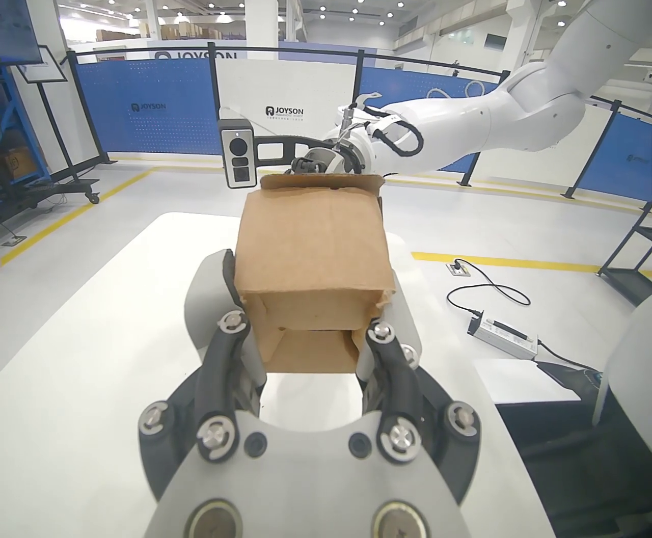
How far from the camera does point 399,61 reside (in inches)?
89.15

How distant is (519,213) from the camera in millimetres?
2331

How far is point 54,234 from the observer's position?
1.582 meters

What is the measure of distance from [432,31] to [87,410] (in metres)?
6.708

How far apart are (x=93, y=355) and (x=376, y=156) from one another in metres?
0.422

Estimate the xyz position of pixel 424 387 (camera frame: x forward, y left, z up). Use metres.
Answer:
(0.080, -0.038, -0.038)

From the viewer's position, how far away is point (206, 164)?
2.923 metres

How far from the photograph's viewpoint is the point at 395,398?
0.067 metres

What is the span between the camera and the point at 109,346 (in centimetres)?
29.9

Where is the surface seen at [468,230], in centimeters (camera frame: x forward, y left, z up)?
(200.3, -131.5, 36.0)

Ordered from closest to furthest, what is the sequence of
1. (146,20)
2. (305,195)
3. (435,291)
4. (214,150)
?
(305,195) < (435,291) < (214,150) < (146,20)

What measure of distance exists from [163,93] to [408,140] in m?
3.229

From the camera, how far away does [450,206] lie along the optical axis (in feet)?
7.838

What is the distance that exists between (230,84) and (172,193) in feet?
4.135

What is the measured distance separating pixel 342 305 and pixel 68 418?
32.1cm

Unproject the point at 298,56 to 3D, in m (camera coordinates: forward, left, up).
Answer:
(2.339, 0.131, 2.174)

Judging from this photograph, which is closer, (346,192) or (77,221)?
(346,192)

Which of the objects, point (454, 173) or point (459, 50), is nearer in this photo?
point (454, 173)

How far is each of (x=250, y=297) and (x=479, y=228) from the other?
2.460m

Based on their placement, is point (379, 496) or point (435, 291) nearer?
point (379, 496)

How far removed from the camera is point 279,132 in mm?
2645

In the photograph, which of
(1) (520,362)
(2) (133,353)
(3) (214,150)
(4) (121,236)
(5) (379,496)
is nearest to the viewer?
(5) (379,496)

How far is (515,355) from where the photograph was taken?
1.044 metres
